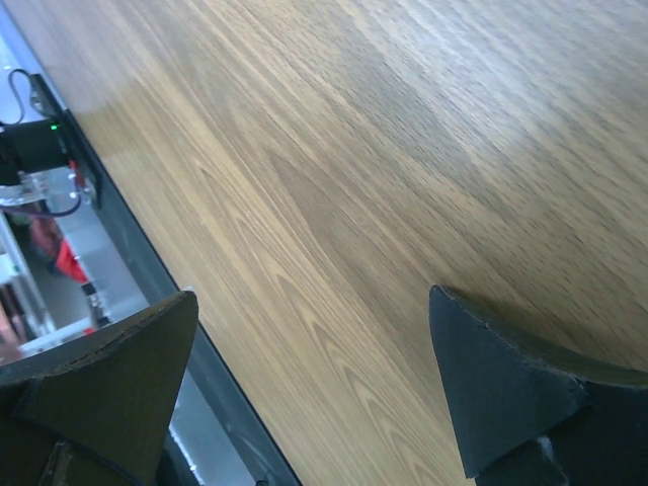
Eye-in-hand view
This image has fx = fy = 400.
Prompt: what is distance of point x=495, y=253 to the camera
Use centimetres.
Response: ~12.7 cm.

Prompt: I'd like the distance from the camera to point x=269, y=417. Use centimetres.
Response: ~34.9 cm.

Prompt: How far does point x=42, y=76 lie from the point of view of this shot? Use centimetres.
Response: ~52.0 cm.

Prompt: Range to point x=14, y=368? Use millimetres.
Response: ~79 mm.

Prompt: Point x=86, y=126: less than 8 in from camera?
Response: No.

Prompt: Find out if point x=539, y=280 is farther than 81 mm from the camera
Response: Yes.

